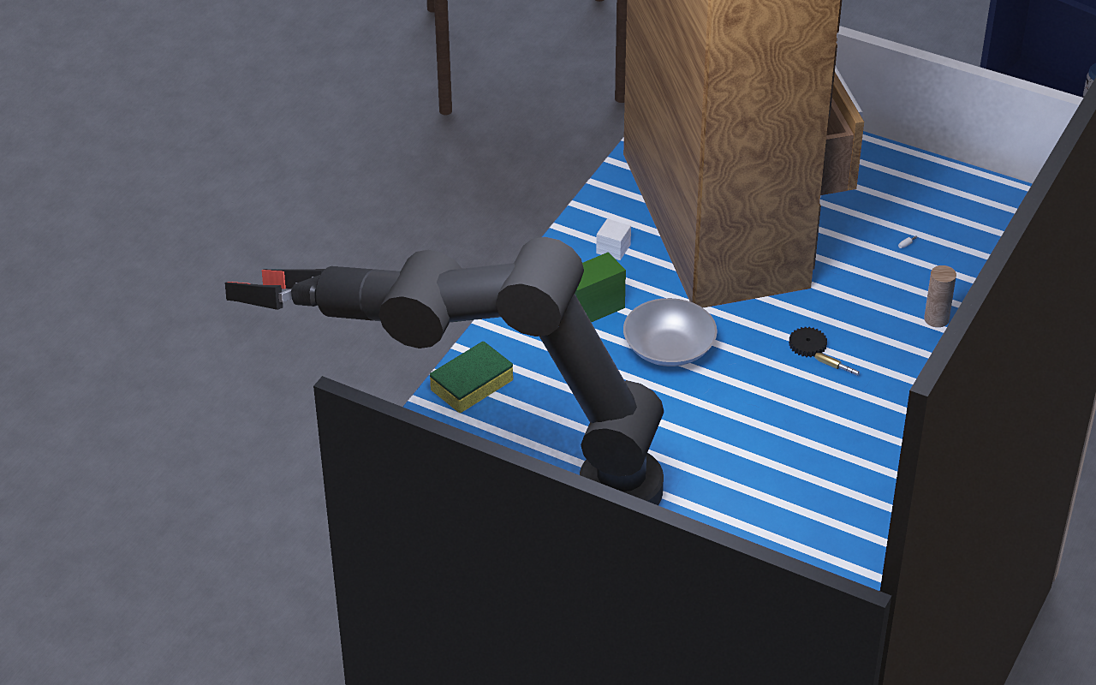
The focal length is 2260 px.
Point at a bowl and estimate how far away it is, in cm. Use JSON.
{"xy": [670, 331], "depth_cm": 310.8}
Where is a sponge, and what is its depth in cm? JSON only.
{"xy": [471, 377], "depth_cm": 300.5}
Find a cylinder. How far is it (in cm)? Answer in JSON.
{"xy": [940, 296], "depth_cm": 307.8}
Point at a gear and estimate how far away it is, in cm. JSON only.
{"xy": [807, 342], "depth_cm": 308.4}
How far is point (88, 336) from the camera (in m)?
4.345
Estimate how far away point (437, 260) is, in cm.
271.8
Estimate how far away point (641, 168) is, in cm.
329.7
